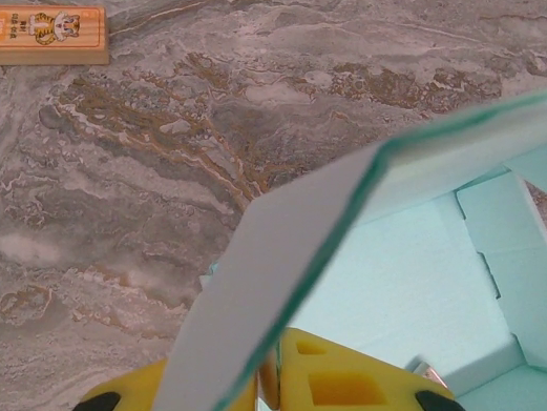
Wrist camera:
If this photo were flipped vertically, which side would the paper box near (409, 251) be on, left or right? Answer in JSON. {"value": "right"}
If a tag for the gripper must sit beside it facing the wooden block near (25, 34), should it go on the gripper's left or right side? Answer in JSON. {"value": "left"}
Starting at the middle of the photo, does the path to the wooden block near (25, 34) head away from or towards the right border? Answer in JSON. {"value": "away from"}
